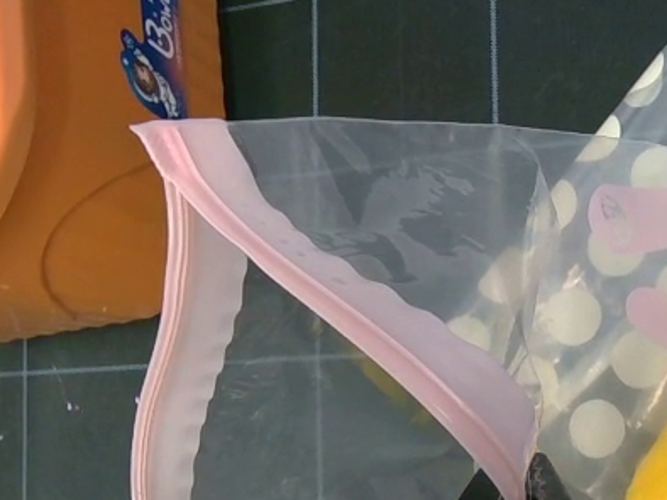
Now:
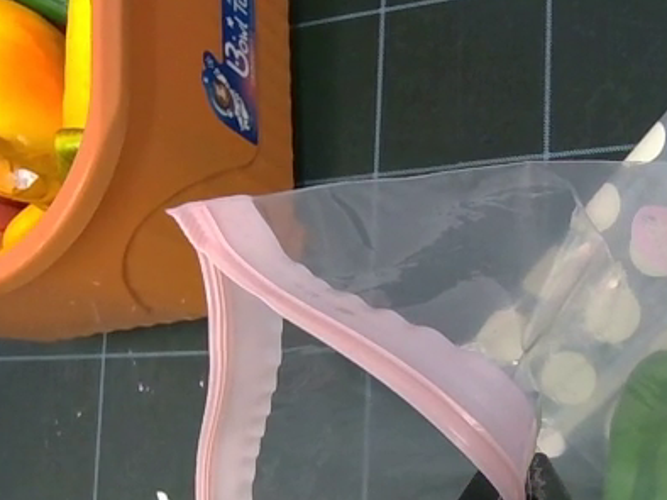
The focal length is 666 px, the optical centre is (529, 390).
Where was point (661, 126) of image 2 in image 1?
[614, 118]
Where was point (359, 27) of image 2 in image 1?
[290, 14]
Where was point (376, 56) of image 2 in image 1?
[310, 44]
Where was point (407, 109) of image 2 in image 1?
[346, 101]
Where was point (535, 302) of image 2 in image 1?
[492, 304]
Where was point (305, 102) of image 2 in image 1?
[235, 94]
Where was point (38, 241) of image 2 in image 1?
out of view
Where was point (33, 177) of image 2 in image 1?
out of view
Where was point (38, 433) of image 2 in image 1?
out of view
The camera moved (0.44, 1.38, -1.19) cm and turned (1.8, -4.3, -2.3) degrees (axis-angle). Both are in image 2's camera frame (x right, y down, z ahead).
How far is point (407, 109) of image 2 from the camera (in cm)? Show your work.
Same point in image 1: (346, 101)
Lens distortion: small
Corrected for the turn = (346, 101) rotated by (-1.8, 4.3, 2.3) degrees = (412, 124)
Disparity in y = 124 − 109 = 15 px
Pixels from centre = 124 − 390 = -266 px
Depth = (focal length × move down − pixels from centre × move ahead) ÷ disparity = (666 × 1.38 − (-266) × (-1.19)) ÷ 15 = (919.08 − 316.54) ÷ 15 = 602.54 ÷ 15 = 40.2 cm
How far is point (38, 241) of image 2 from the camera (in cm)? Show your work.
Same point in image 1: out of view, so can't triangulate
Depth ≈ 25.2 cm
